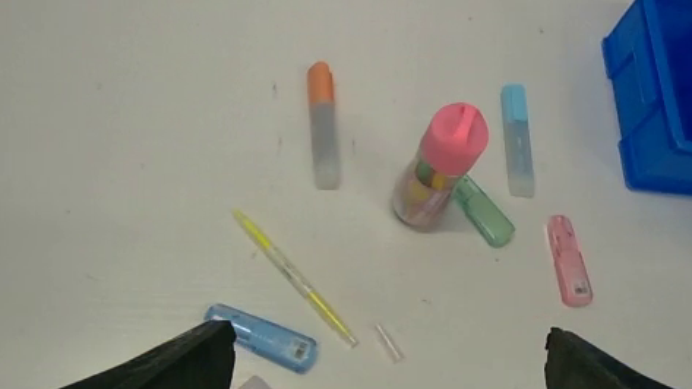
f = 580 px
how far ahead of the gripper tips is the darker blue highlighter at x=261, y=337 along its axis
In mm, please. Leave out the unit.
148

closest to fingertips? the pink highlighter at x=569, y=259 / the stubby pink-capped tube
stubby pink-capped tube

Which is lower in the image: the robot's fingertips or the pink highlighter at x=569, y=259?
The robot's fingertips

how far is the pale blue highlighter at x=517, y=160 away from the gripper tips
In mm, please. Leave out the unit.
419

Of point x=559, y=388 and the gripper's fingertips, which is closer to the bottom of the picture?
Point x=559, y=388

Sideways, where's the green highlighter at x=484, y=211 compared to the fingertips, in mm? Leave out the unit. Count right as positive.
+70

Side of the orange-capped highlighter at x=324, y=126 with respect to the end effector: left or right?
left

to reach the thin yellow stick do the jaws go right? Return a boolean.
False

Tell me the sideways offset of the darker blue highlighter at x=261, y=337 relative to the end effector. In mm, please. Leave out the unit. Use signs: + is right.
-103

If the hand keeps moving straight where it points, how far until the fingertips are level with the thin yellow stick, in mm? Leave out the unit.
201

